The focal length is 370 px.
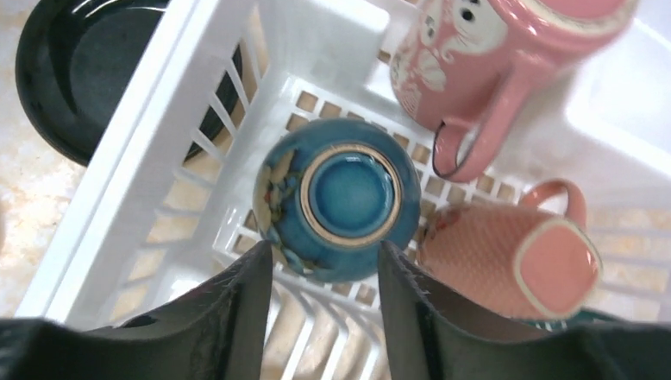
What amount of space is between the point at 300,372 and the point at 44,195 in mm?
229

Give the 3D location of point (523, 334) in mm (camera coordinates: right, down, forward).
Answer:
(32, 24, 62)

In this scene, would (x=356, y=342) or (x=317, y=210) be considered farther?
(x=356, y=342)

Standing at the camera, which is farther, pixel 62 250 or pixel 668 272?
pixel 668 272

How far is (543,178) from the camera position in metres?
0.29

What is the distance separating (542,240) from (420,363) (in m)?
0.15

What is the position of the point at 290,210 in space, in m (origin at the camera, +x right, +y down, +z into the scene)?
(-0.027, 0.012, 0.223)

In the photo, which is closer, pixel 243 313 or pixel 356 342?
pixel 243 313

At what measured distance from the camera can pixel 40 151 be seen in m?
0.27

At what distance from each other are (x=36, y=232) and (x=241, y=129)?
16.7 cm

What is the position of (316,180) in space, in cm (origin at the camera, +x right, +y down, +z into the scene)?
(-1.2, -0.6, 22.2)

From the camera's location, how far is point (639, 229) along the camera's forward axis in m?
0.25

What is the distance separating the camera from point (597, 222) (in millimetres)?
281

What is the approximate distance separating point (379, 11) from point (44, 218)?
0.27 metres

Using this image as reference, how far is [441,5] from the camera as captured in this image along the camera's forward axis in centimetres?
19.2

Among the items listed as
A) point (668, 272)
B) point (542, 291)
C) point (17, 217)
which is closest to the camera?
point (542, 291)

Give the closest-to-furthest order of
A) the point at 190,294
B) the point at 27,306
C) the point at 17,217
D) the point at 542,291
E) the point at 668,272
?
the point at 190,294 → the point at 27,306 → the point at 542,291 → the point at 668,272 → the point at 17,217

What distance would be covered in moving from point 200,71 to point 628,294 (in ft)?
0.90

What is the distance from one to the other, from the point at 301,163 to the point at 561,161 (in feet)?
0.60

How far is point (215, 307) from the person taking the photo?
8.2 cm

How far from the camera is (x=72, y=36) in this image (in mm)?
267

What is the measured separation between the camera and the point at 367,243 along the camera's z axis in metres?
0.22

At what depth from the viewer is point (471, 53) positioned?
190 millimetres
